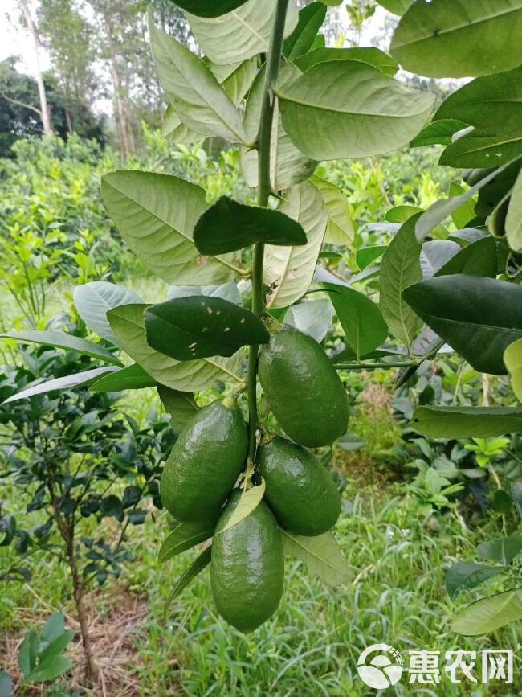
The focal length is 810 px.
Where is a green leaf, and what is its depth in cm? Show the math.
Location: (351, 112)
Opposite edges: (280, 108), (430, 112)
Size in the image = sqrt((430 - 280)^2 + (112 - 108)^2) = 150 px
Physical size ≈ 8.0 cm
Depth = focal length * physical size / size in the image = 810 * 8.0 / 150 = 43.2 cm
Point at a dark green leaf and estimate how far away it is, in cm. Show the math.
Location: (201, 327)
Opposite edges: (145, 327), (266, 329)
Size in the image = sqrt((266 - 145)^2 + (329 - 327)^2) = 121 px
Physical size ≈ 6.8 cm
Depth = focal length * physical size / size in the image = 810 * 6.8 / 121 = 45.5 cm
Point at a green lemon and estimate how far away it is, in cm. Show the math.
Location: (247, 567)
Opposite edges: (239, 491), (246, 631)
Size in the image = sqrt((246 - 239)^2 + (631 - 491)^2) = 140 px
Physical size ≈ 8.9 cm
Depth = focal length * physical size / size in the image = 810 * 8.9 / 140 = 51.5 cm
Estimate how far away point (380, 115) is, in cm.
43.0
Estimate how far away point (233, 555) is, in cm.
51.2
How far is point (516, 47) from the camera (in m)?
0.424
